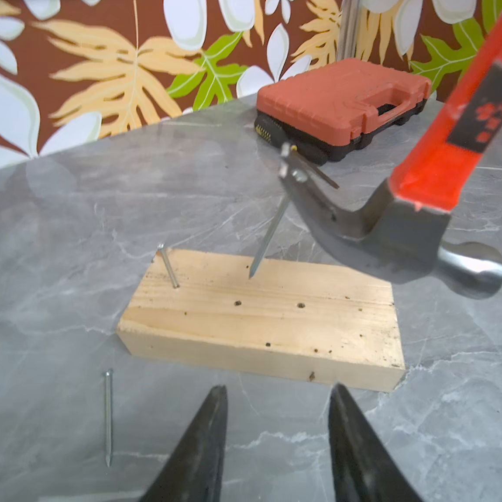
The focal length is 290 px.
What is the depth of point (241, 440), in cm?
19.7
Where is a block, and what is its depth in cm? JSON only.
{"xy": [305, 322], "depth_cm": 21.4}
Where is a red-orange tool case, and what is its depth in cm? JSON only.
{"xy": [331, 106], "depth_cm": 44.2}
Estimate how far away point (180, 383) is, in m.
0.22
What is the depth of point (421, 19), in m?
0.63
